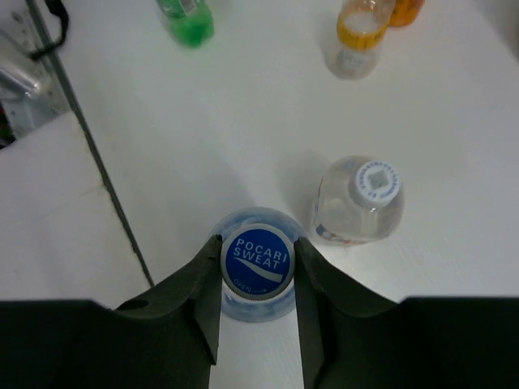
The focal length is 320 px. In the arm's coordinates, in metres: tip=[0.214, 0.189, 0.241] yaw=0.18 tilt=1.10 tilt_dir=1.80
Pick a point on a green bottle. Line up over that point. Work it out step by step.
Green bottle: pixel (190, 16)
Spot straight below the gripper: (259, 244)
Offset right in the image ≈ -0.107 m
Offset up in the image ≈ 0.304 m
Image right, in the arm's axes = (cos(yaw), sin(yaw)) = (cos(0.18), sin(0.18)) = (0.984, 0.179)
Image up, in the arm's axes = (-sin(yaw), cos(yaw)) = (-0.179, 0.984)
Move = offset right · image right + offset up · image up = -0.107 · (0.984, 0.179) + 0.304 · (-0.179, 0.984) = (-0.160, 0.280) m
Goal = tip + move = (0.214, 0.189) + (-0.160, 0.280) = (0.054, 0.469) m
Distance to move = √((-0.160)² + 0.280²) = 0.322 m
Already lined up (within 0.02 m)? 0.322 ≥ 0.02, so no
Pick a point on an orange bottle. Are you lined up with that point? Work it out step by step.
Orange bottle: pixel (408, 15)
Spot straight below the gripper: (259, 244)
Offset right in the image ≈ 0.173 m
Offset up in the image ≈ 0.316 m
Image right, in the arm's axes = (cos(yaw), sin(yaw)) = (cos(0.18), sin(0.18)) = (0.984, 0.179)
Image up, in the arm's axes = (-sin(yaw), cos(yaw)) = (-0.179, 0.984)
Move = offset right · image right + offset up · image up = 0.173 · (0.984, 0.179) + 0.316 · (-0.179, 0.984) = (0.114, 0.342) m
Goal = tip + move = (0.214, 0.189) + (0.114, 0.342) = (0.328, 0.531) m
Distance to move = √(0.114² + 0.342²) = 0.360 m
Lined up (within 0.02 m)? 0.360 ≥ 0.02, so no
